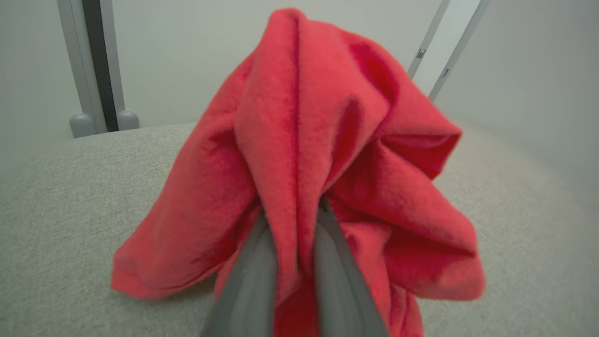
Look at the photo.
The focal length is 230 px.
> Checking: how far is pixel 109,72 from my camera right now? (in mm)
Pixel 109,72 sits about 427 mm away.
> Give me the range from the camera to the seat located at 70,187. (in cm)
The seat located at 70,187 sits about 17.9 cm away.
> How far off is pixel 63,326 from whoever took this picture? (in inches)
About 4.2 in.
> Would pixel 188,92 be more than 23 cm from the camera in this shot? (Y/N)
Y
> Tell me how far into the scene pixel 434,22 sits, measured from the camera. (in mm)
Pixel 434,22 sits about 839 mm away.
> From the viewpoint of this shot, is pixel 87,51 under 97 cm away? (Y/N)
Y
